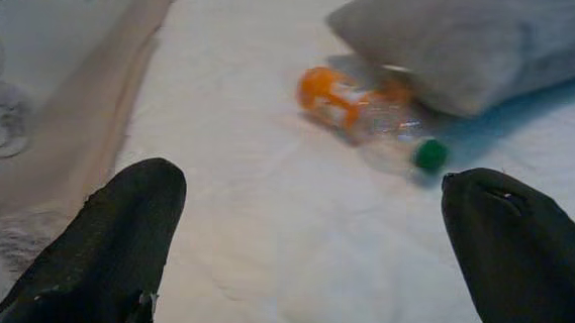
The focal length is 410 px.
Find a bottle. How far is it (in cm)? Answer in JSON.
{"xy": [379, 120], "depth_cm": 40.9}
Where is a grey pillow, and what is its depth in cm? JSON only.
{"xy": [495, 22], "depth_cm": 34.6}
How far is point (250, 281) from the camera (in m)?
0.334
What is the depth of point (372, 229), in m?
0.354
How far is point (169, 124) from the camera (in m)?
0.524
